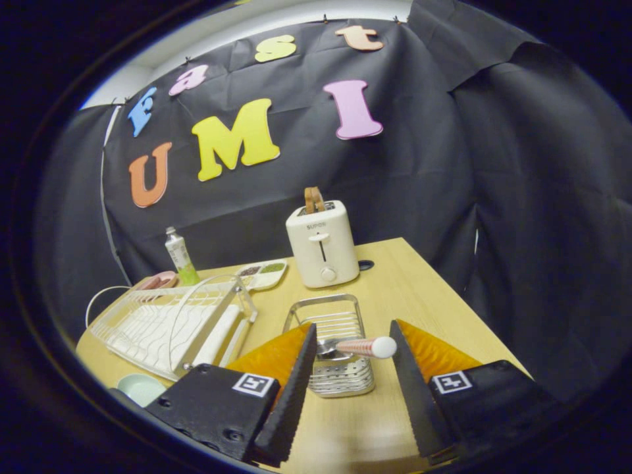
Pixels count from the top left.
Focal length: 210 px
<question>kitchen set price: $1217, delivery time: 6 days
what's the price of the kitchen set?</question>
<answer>the kitchen set costs $1217.</answer>
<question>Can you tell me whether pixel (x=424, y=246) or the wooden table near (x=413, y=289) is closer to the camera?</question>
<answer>wooden table near (x=413, y=289)</answer>
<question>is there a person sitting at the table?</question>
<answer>no, nobody's there.</answer>
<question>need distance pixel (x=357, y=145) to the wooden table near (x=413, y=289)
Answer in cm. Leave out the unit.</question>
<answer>57.3</answer>
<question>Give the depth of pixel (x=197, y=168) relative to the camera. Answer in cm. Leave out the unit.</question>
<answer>71.1</answer>
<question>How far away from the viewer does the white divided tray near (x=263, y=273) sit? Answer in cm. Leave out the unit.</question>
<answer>54.7</answer>
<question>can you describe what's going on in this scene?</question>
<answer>a two-jawed gripper is reaching over a light wooden table set with kitchen things like a toaster, a dish rack and a metal rack. a black cloth hangs behind the table with big colorful letters on it. something with a pinkish handle and a white end is between the jaws.</answer>
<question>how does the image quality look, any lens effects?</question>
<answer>it's evenly lit and fairly clear, with strong fisheye distortion and dark rounded edges.</answer>
